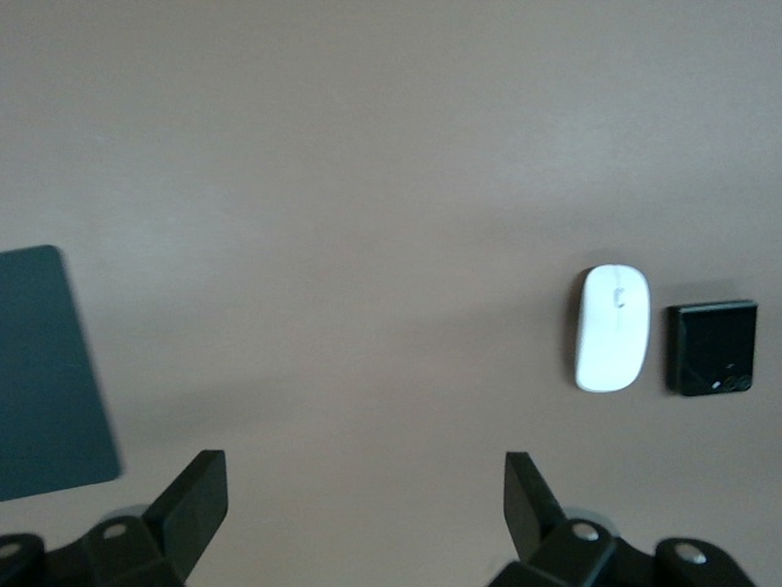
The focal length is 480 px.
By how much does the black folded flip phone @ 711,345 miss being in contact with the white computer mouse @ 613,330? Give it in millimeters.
Roughly 32 mm.
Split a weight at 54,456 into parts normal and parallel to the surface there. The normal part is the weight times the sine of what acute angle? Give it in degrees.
Roughly 89 deg.
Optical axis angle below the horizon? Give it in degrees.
Roughly 80 deg.
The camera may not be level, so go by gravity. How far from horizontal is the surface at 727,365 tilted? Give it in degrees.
Roughly 1 deg.
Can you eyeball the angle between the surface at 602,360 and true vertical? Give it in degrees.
Roughly 80 deg.
